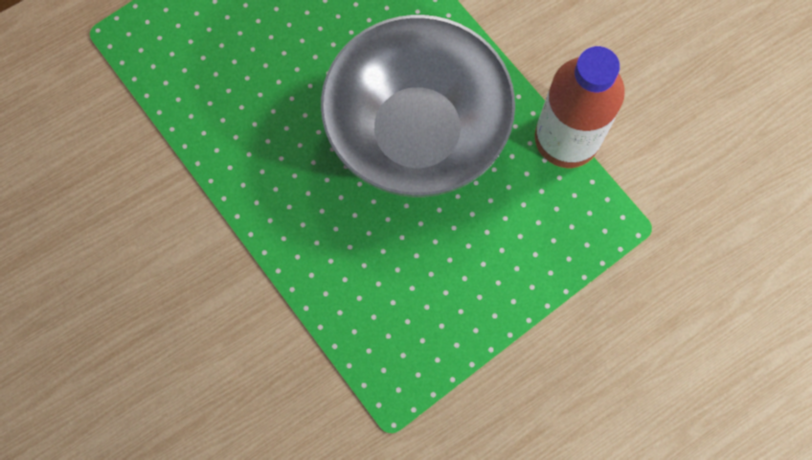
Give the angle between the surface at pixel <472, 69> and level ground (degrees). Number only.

50

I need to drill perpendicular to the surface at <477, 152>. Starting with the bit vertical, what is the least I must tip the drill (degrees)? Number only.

44

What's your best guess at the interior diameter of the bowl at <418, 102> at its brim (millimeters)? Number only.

149

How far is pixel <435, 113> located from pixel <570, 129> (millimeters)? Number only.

133

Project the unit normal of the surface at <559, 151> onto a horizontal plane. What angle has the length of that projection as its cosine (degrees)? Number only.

0

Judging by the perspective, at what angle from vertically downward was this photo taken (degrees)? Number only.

16

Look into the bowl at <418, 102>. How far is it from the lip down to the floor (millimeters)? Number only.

51

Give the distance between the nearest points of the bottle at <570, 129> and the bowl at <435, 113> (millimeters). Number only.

22

